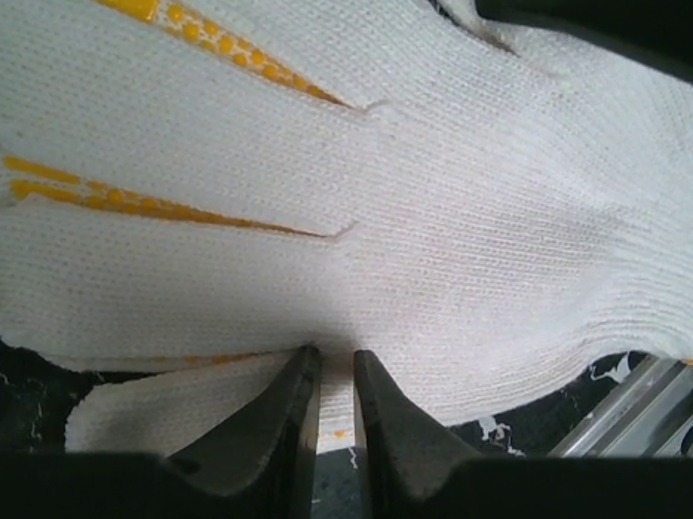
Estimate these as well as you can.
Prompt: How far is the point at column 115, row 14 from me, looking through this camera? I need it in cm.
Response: 11.1

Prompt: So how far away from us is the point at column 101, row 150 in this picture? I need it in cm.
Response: 11.4

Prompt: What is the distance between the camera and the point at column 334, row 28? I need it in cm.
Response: 12.7

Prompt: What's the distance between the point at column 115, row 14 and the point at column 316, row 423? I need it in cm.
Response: 9.8

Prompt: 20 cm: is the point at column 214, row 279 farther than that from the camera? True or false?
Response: False.

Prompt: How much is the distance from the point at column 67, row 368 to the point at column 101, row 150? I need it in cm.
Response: 4.7

